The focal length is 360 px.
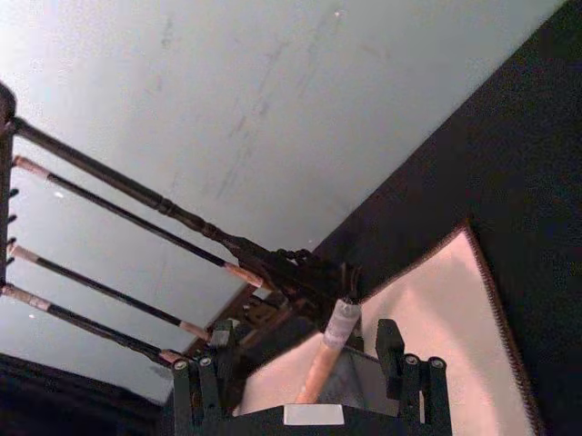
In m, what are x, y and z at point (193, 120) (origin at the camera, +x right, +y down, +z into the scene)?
(-0.112, -0.115, 0.418)

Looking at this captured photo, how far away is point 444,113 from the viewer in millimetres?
372

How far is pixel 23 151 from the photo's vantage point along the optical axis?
0.480m

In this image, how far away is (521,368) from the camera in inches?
7.25

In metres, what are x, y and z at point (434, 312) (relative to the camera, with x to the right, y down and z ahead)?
(0.104, 0.068, 0.256)

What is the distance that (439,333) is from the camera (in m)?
0.243

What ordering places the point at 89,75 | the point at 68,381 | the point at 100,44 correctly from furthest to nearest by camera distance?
the point at 68,381 > the point at 89,75 > the point at 100,44

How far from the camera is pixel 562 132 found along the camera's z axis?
0.778ft

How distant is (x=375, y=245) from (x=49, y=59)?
0.409 m

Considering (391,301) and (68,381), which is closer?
(391,301)

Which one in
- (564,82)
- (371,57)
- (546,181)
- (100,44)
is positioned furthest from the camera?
(100,44)

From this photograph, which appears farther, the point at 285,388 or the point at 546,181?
the point at 285,388

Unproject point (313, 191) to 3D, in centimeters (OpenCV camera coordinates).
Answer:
(3.1, -3.5, 46.4)

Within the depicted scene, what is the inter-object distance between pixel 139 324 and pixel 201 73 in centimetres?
58.0

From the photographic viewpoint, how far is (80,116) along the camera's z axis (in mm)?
432

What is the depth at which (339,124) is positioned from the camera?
0.399 metres

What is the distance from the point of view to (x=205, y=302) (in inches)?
26.20

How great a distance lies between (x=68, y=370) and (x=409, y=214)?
1.017 m

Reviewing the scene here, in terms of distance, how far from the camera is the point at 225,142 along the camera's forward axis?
1.418ft

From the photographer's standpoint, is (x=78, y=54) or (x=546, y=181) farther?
(x=78, y=54)

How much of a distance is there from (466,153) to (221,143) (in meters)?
0.269

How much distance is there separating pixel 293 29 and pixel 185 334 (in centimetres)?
64.0

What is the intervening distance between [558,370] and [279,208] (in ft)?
1.180
